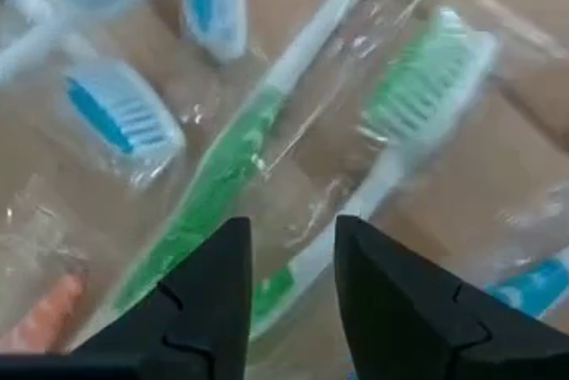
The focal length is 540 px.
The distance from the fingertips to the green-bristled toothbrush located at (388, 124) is 0.032 meters.
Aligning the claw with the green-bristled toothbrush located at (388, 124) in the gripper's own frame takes 0.019 meters to the right and 0.021 meters up.
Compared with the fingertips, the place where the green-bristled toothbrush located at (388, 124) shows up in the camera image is higher.
